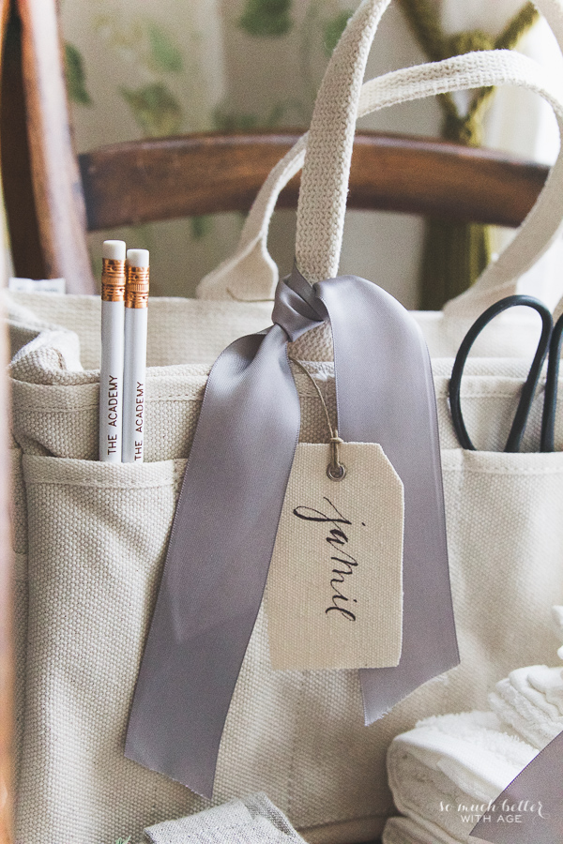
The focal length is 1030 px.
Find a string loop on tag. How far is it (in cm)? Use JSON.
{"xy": [334, 439], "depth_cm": 33.8}
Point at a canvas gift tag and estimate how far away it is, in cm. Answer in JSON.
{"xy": [339, 562], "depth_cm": 34.2}
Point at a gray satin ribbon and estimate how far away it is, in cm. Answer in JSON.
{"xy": [256, 502], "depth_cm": 33.3}
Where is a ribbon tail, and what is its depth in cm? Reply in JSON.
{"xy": [215, 562], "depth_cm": 33.0}
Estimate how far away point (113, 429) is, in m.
0.32
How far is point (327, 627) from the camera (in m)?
0.34
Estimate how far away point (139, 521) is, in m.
0.33
